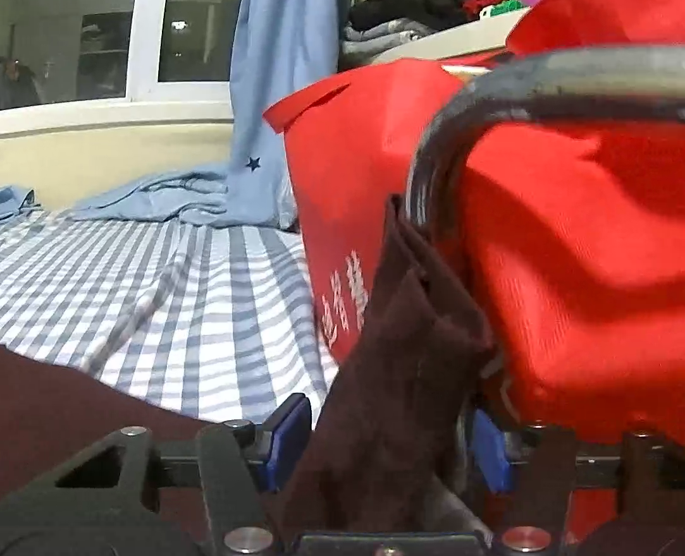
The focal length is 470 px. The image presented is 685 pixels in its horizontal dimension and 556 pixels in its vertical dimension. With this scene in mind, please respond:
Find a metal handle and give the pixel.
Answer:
(605, 76)

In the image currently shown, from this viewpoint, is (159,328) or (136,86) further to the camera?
(136,86)

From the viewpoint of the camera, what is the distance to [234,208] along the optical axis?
1.03 m

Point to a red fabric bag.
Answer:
[668, 265]

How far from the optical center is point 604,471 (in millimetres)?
77

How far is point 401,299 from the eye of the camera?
20.2 cm

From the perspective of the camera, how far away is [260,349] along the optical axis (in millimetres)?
446

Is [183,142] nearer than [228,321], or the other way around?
[228,321]

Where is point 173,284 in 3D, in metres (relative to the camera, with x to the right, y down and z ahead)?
(-0.233, 0.008, 0.622)

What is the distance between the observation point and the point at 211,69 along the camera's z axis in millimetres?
1317

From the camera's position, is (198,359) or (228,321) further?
(228,321)

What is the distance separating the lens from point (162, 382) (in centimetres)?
39.7

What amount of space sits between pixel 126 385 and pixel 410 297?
307 mm

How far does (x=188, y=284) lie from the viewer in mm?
632

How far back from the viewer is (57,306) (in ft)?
1.78

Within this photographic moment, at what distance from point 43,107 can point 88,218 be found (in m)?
0.44

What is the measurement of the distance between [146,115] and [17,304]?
85.9 centimetres

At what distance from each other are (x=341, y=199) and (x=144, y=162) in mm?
1127

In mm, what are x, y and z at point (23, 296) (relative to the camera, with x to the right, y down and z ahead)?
(-464, 22, 570)
